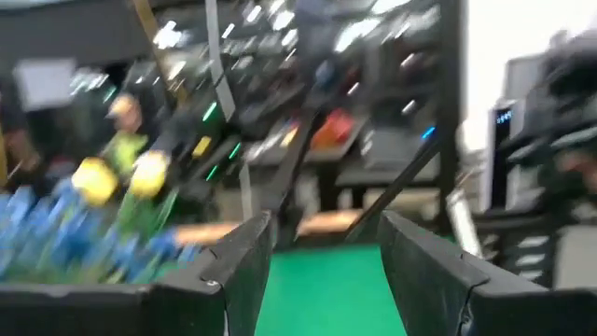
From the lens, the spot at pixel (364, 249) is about 672 millimetres away.
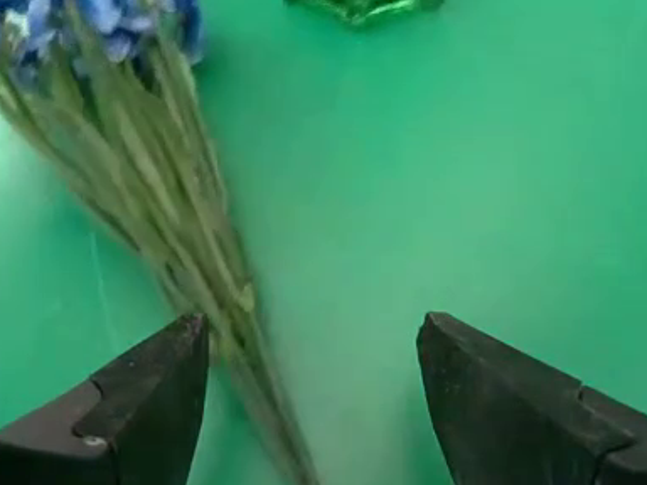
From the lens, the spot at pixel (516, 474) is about 71 millimetres away.
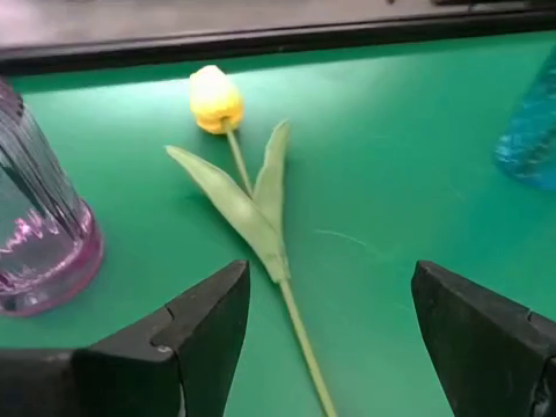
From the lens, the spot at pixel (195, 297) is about 81 millimetres away.
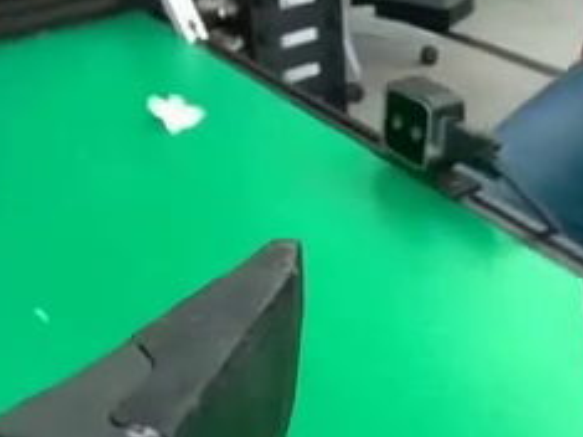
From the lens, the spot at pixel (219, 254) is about 437 millimetres away.
